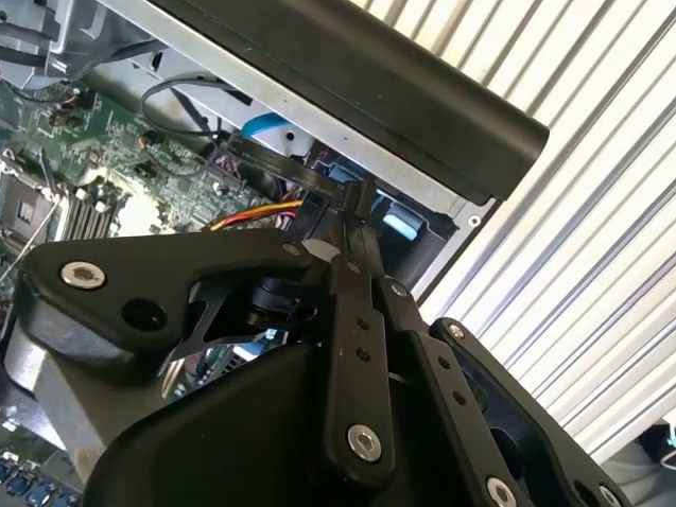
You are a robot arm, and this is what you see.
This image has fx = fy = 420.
1. Work out how far the spot at pixel (326,356) is from the camera's viewpoint. Answer in millimeters.
81 mm
2. Work out how far the spot at pixel (605,174) is from the camera's viewpoint. Answer in millimeters.
319 mm
3. Work out how far the spot at pixel (328,407) is from the camera's viewpoint. Answer in millimeters.
66 mm
4. Work out how far the spot at pixel (367,457) is from the camera's viewpoint. Answer in millimeters.
61 mm
5. Work out how far the spot at pixel (352,25) is from the camera's viewpoint. Answer in millimeters.
158 mm
